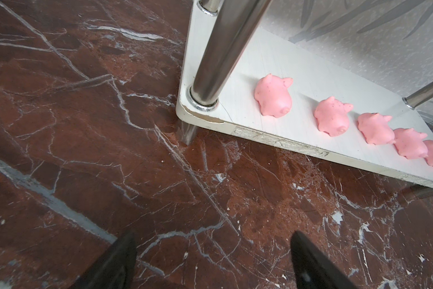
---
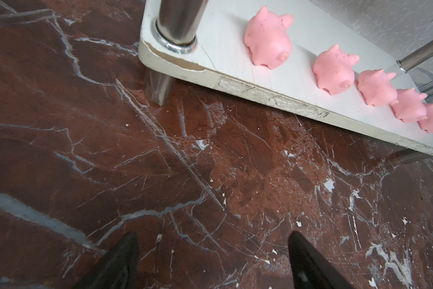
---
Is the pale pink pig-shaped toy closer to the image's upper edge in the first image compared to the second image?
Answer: no
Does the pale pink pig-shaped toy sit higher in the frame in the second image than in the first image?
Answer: yes
